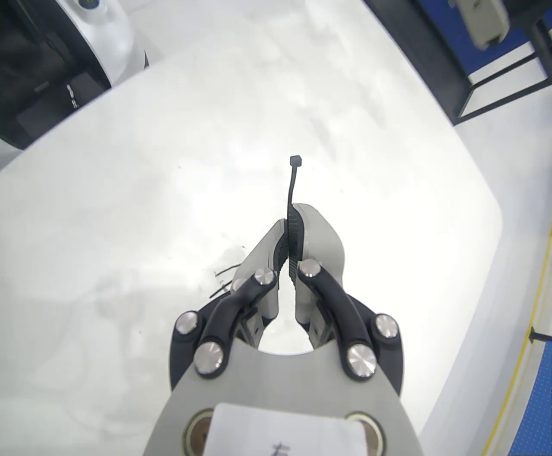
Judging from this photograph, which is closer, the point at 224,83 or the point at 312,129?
the point at 224,83

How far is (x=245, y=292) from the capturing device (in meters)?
0.07

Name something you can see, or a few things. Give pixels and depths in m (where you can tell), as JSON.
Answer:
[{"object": "white table", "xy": [128, 172], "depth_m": 0.186}, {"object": "black zip tie", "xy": [290, 183]}]

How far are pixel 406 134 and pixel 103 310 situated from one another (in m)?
0.46

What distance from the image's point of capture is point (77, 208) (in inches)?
6.60

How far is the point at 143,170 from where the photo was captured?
0.19 m

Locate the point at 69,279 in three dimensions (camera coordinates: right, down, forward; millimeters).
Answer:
(-182, 56, 160)

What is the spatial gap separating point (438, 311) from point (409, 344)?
81 mm

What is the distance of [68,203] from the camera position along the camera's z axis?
6.52 inches

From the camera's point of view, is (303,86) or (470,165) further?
(470,165)

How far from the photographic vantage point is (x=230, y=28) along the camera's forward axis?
9.33 inches

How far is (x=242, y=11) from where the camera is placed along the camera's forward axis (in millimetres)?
244

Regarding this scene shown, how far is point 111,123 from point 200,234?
0.14 metres

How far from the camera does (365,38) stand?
317mm

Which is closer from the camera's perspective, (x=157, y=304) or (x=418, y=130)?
(x=157, y=304)

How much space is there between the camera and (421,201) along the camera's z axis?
329 millimetres

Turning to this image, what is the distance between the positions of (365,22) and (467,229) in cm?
41.1

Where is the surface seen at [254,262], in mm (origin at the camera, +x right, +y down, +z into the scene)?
(-10, 20, 87)
